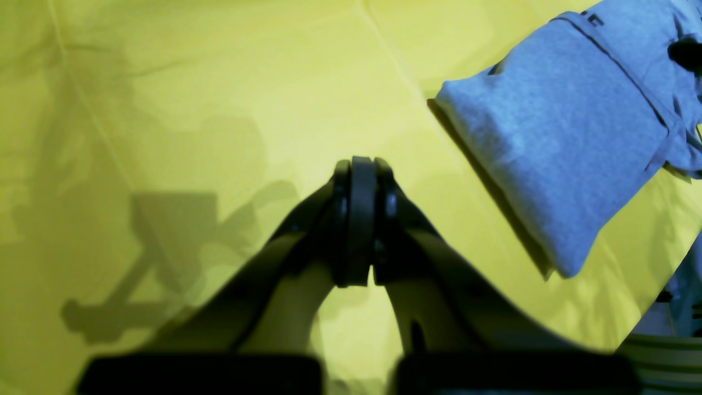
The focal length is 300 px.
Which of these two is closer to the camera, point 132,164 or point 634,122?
point 132,164

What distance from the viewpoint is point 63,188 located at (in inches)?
6.92

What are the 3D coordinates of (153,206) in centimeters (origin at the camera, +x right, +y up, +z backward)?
(-12.7, -0.4, -18.6)

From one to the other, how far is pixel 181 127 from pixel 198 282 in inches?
4.07

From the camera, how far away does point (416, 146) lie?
0.24m

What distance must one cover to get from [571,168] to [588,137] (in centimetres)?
4.5

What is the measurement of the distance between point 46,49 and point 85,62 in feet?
0.08

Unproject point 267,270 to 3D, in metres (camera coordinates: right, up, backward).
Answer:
(-0.020, -0.016, -0.068)

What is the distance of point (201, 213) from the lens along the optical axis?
0.19 meters

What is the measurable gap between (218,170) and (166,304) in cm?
8.8

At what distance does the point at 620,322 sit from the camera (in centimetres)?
27.2

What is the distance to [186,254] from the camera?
0.18 metres

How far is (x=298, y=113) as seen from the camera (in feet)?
0.73

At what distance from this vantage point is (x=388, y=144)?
0.24 meters

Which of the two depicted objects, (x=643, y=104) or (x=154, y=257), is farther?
(x=643, y=104)

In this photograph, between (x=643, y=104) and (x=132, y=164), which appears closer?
(x=132, y=164)

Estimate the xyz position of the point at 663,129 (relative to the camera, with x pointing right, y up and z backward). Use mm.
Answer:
(332, 77, -316)

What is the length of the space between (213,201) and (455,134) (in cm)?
20.1

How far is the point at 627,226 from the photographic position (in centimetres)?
30.2

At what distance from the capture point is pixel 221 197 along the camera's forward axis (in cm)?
19.7

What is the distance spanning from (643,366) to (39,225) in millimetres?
529
